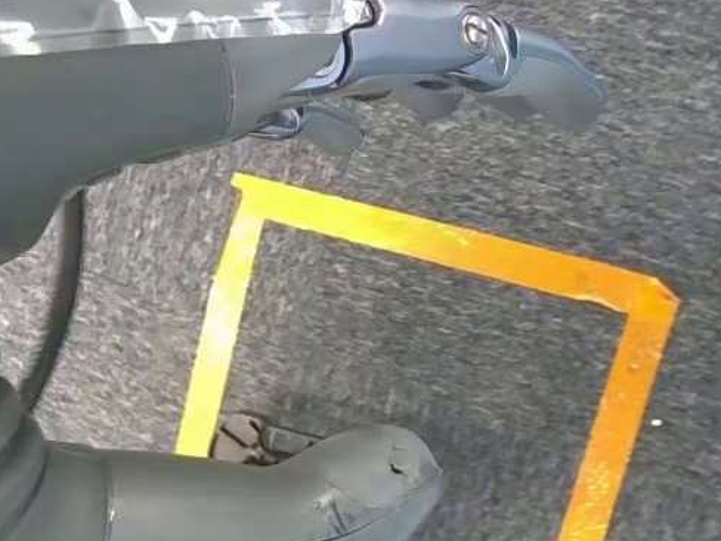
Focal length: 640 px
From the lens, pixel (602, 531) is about 37.8 cm away.
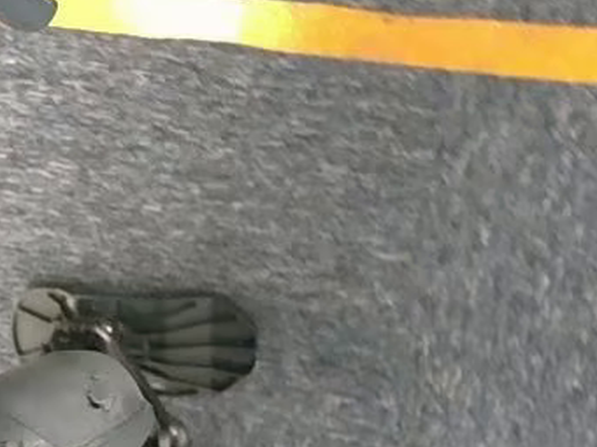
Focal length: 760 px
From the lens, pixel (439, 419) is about 44.3 cm away.
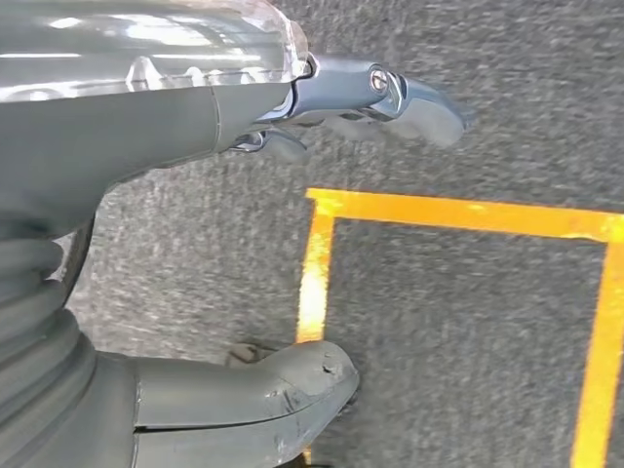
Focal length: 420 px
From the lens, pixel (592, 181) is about 34.6 cm away.
